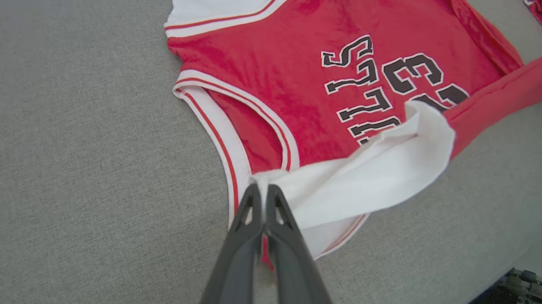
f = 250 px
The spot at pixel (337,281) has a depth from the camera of 7.7 inches.
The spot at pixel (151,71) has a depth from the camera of 9.6 inches.
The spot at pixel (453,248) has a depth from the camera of 8.8 inches.
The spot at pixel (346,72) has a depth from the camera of 10.4 inches.
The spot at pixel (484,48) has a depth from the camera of 12.5 inches.
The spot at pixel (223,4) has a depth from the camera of 11.3 inches.
